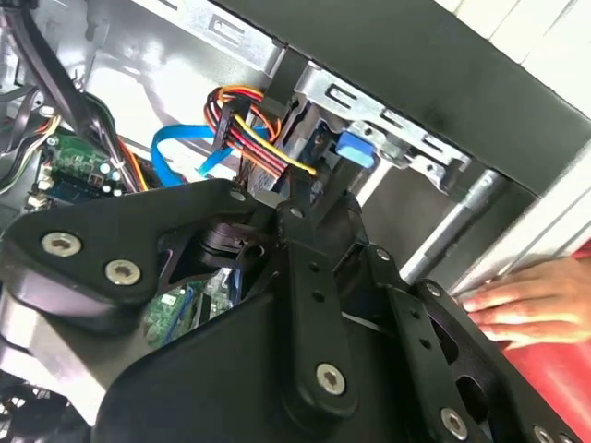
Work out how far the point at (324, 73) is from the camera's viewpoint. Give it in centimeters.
Somewhere near 14 cm.
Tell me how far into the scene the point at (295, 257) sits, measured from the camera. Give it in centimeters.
It's about 9 cm away.
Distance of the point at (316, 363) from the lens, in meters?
I'd say 0.07 m.
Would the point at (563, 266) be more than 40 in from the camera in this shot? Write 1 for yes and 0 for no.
0
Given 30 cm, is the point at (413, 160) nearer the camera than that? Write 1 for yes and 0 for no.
1
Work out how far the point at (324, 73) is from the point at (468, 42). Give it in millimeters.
Just about 52 mm.
